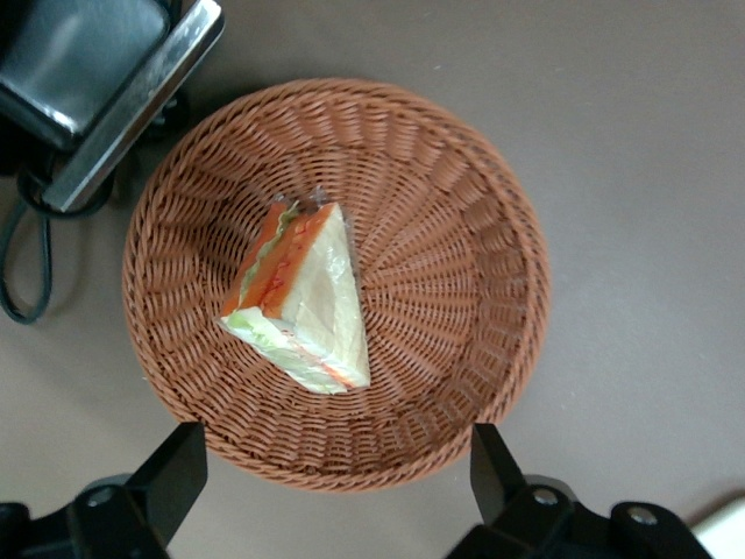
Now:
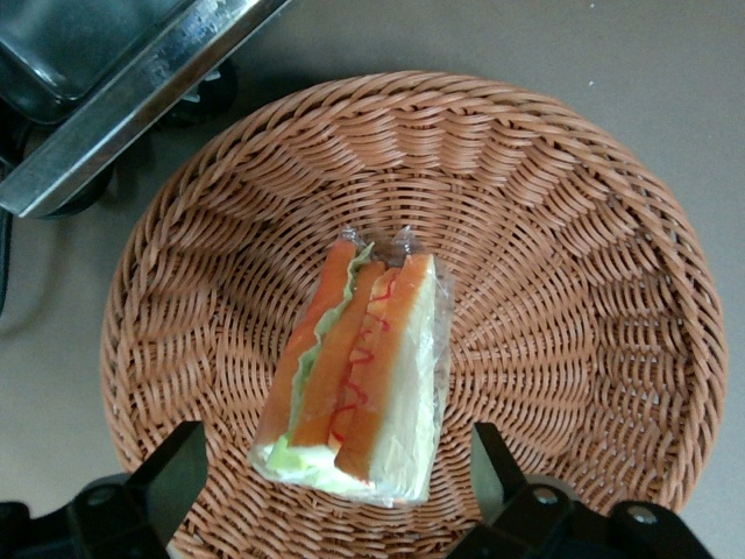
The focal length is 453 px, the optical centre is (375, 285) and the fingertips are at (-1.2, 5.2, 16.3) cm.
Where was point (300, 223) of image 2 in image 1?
[248, 196]
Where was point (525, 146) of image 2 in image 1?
[384, 118]
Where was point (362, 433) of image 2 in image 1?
[278, 297]
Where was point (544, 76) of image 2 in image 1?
[402, 67]
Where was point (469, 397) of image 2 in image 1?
[387, 304]
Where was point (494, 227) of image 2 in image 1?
[384, 179]
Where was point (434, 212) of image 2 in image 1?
[340, 174]
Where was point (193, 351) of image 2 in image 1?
[188, 300]
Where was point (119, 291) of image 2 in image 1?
[130, 257]
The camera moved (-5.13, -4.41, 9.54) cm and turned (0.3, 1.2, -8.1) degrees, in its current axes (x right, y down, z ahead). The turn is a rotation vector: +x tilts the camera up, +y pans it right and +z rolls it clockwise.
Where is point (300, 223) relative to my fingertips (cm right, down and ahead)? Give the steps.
In image 1: (248, 196)
Lens distortion: small
Without the rotation = (248, 196) rotated by (-0.3, -1.2, 8.1) degrees = (252, 180)
Parallax in x = 252 - 300 = -48 px
Pixels from centre = 252 - 375 = -123 px
Depth = (focal length * move right - pixels from centre * move ahead) / parallax = (453 * (-5.13) - (-123) * 9.54) / (-48) = (-2323.89 - (-1173.42)) / (-48) = -1150.47 / (-48) = 24.0 cm
Right of the camera = (x - centre x) * depth / focal length = (300 - 375) * 24.0 / 453 = -4.0 cm
Down from the camera = (y - centre y) * depth / focal length = (223 - 285) * 24.0 / 453 = -3.3 cm
Offset = (right, down, depth) - fingertips = (-4.0, -3.3, 24.0) - (-1.2, 5.2, 16.3) = (-2.8, -8.5, 7.7) cm
Between the fingers? no
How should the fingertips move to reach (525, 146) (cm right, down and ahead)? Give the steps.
In image 1: (384, 118)
Lens distortion: small
Without the rotation = (384, 118) rotated by (-0.3, -1.2, 8.1) degrees = (398, 123)
Parallax in x = 398 - 525 = -127 px
Pixels from centre = 398 - 375 = 23 px
Depth = (focal length * move right - pixels from centre * move ahead) / parallax = (453 * (-5.13) - 23 * 9.54) / (-127) = (-2323.89 - 219.42) / (-127) = -2543.31 / (-127) = 20.0 cm
Right of the camera = (x - centre x) * depth / focal length = (525 - 375) * 20.0 / 453 = 6.6 cm
Down from the camera = (y - centre y) * depth / focal length = (146 - 285) * 20.0 / 453 = -6.1 cm
Offset = (right, down, depth) - fingertips = (6.6, -6.1, 20.0) - (-1.2, 5.2, 16.3) = (7.8, -11.3, 3.7) cm
Between the fingers? no
